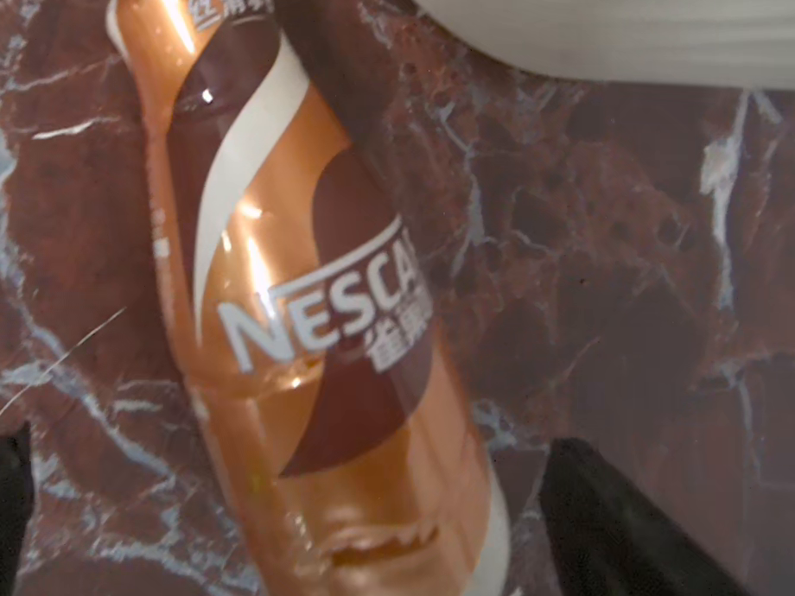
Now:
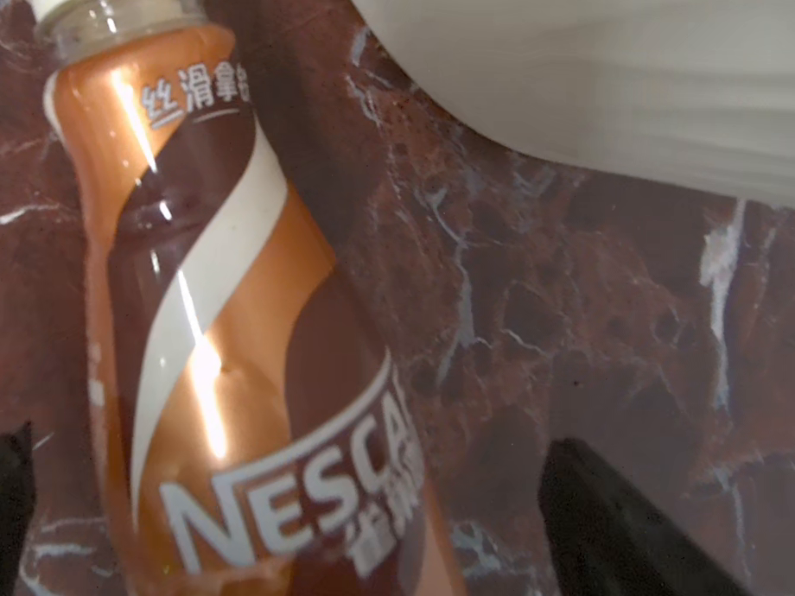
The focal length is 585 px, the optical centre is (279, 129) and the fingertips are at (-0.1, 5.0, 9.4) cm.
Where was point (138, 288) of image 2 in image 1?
[191, 156]
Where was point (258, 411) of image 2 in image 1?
[292, 246]
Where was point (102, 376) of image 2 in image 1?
[166, 233]
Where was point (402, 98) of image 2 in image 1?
[410, 23]
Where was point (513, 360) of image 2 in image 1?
[522, 258]
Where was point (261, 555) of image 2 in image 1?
[299, 352]
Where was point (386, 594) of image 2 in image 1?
[400, 388]
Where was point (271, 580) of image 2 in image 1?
[308, 370]
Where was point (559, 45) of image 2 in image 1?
out of view
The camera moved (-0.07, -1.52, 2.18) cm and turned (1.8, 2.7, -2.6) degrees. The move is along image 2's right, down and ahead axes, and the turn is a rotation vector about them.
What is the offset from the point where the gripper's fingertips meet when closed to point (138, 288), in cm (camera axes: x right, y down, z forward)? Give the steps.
Same point in image 1: (191, 156)
Lens distortion: small
Without the rotation = (191, 156) rotated by (-1.8, -2.7, 2.6) degrees = (161, 170)
Disparity in y = 170 - 288 = -118 px
Pixels from centre = 170 - 129 = 41 px
Depth = (focal length * move down - pixels from centre * move ahead) / disparity = (585 * (-1.52) - 41 * 2.18) / (-118) = (-889.2 - 89.38) / (-118) = -978.58 / (-118) = 8.3 cm
Right of the camera ≈ -2.0 cm
Down from the camera ≈ 2.1 cm
Offset = (right, down, depth) - fingertips = (-2.0, 2.1, 8.3) - (-0.1, 5.0, 9.4) = (-1.9, -2.9, -1.1) cm
Between the fingers? no
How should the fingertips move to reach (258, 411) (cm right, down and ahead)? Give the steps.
Same point in image 1: (292, 246)
Lens distortion: small
Without the rotation = (292, 246) rotated by (-1.8, -2.7, 2.6) degrees = (259, 265)
Disparity in y = 265 - 411 = -146 px
Pixels from centre = 265 - 129 = 136 px
Depth = (focal length * move down - pixels from centre * move ahead) / disparity = (585 * (-1.52) - 136 * 2.18) / (-146) = (-889.2 - 296.48) / (-146) = -1185.68 / (-146) = 8.1 cm
Right of the camera ≈ -0.3 cm
Down from the camera ≈ 3.6 cm
Offset = (right, down, depth) - fingertips = (-0.3, 3.6, 8.1) - (-0.1, 5.0, 9.4) = (-0.2, -1.4, -1.3) cm
Between the fingers? no
